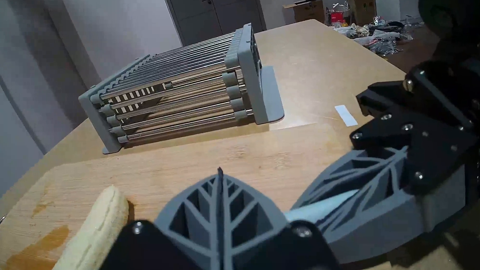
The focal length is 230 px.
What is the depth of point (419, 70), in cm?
13.3
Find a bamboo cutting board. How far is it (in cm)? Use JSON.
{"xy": [279, 162], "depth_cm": 18.3}
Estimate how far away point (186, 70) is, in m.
0.271
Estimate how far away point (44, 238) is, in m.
0.177
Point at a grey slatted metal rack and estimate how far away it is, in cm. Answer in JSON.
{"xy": [208, 83], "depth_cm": 26.6}
